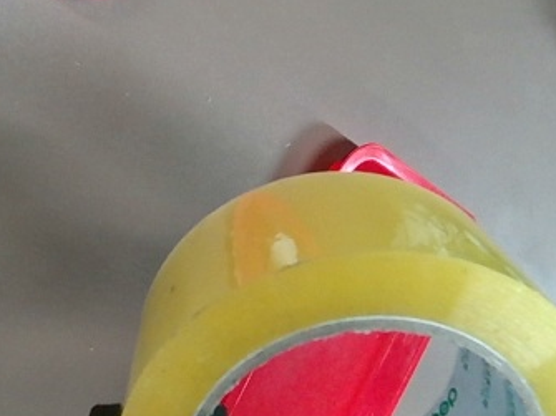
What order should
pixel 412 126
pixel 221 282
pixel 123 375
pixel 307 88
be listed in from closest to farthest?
pixel 221 282
pixel 123 375
pixel 307 88
pixel 412 126

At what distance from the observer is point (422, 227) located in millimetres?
137

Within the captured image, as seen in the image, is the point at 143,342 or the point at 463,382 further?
the point at 463,382

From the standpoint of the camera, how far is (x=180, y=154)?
0.43 metres

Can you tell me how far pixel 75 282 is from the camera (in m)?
0.40

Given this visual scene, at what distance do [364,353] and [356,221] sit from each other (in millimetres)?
548

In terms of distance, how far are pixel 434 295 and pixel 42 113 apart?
285 millimetres

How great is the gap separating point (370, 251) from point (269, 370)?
46.3cm

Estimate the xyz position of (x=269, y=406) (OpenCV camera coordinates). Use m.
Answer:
(-0.009, 0.180, 0.586)

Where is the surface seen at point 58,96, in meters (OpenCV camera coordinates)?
(-0.125, -0.064, 0.355)

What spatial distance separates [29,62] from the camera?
335mm

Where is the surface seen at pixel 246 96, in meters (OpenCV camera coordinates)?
(-0.023, -0.078, 0.454)

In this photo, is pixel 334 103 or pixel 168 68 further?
pixel 334 103

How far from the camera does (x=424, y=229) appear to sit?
136 millimetres

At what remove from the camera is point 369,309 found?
0.13 metres

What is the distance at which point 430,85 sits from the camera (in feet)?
1.98

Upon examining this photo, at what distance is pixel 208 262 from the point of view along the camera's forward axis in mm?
140

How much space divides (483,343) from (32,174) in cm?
29.4

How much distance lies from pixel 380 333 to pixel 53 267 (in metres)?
0.38

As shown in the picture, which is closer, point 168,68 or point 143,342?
point 143,342

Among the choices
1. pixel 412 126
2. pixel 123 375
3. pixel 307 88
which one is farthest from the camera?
pixel 412 126

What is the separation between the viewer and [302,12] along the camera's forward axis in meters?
0.46

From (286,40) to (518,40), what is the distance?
1.083ft
